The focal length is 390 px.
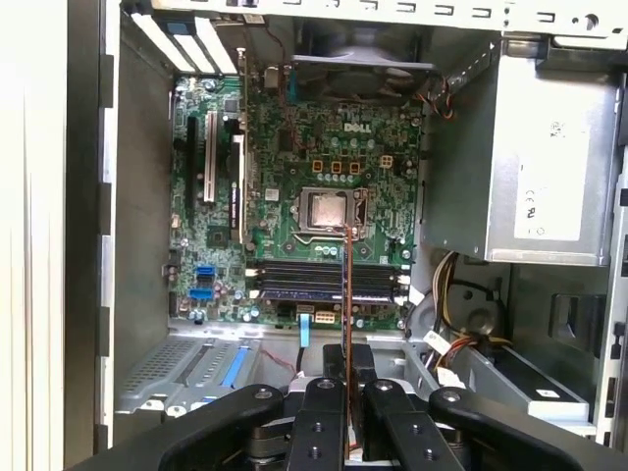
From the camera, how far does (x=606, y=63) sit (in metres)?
0.23

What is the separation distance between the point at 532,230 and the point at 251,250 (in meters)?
0.25

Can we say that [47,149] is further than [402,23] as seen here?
Yes

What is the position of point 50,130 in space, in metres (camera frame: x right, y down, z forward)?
(-0.271, -0.112, 0.394)

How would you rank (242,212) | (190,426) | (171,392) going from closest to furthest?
(190,426), (171,392), (242,212)

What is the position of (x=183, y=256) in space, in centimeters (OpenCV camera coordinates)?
(-13.2, 1.7, 38.9)

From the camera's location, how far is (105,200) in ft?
0.77

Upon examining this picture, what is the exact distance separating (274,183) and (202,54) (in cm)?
13.0

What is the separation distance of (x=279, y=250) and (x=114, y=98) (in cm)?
20.4

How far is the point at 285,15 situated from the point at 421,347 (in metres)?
0.33

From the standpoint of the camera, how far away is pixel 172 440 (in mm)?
88

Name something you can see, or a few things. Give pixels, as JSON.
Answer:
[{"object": "ram", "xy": [345, 295]}]

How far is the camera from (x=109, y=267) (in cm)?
23.9

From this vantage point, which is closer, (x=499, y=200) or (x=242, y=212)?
(x=499, y=200)

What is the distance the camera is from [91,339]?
0.788 feet

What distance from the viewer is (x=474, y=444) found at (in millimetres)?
104

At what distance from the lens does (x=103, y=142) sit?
233 millimetres

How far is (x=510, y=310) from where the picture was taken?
0.40 metres
